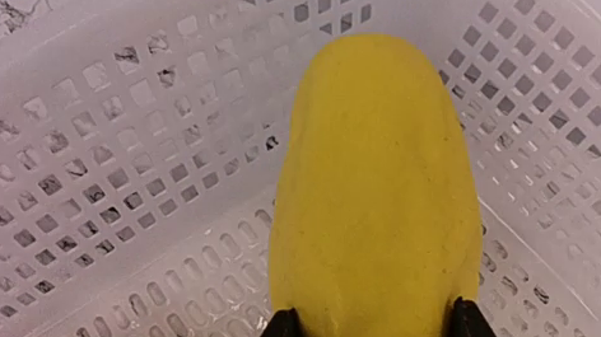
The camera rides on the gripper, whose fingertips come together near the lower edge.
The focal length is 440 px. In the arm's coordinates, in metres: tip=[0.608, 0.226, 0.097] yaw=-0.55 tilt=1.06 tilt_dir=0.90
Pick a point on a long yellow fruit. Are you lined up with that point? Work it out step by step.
Long yellow fruit: pixel (377, 213)
Spot straight below the gripper: (364, 328)
Error right in the picture ≈ -0.001 m
Error up in the picture ≈ 0.021 m
Picture right, in the arm's axes = (cos(yaw), sin(yaw)) = (cos(-0.55), sin(-0.55)) = (0.853, -0.523)
Picture up, in the arm's axes = (-sin(yaw), cos(yaw)) = (0.523, 0.853)
Move = error right × picture right + error up × picture up = -0.001 × (0.853, -0.523) + 0.021 × (0.523, 0.853) = (0.010, 0.018) m
Goal = tip + move = (0.608, 0.226) + (0.010, 0.018) = (0.618, 0.244) m
Distance to move = √(0.010² + 0.018²) = 0.021 m
Lined up (within 0.02 m)? 0.021 ≥ 0.02, so no
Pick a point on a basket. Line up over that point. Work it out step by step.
Basket: pixel (600, 188)
Spot straight below the gripper: (364, 328)
Error right in the picture ≈ 0.113 m
Error up in the picture ≈ 0.054 m
Picture right, in the arm's axes = (cos(yaw), sin(yaw)) = (cos(-0.55), sin(-0.55)) = (0.853, -0.523)
Picture up, in the arm's axes = (-sin(yaw), cos(yaw)) = (0.523, 0.853)
Move = error right × picture right + error up × picture up = 0.113 × (0.853, -0.523) + 0.054 × (0.523, 0.853) = (0.125, -0.013) m
Goal = tip + move = (0.608, 0.226) + (0.125, -0.013) = (0.733, 0.213) m
Distance to move = √(0.125² + (-0.013)²) = 0.126 m
Lined up before the move (within 0.02 m)? 0.126 ≥ 0.02, so no
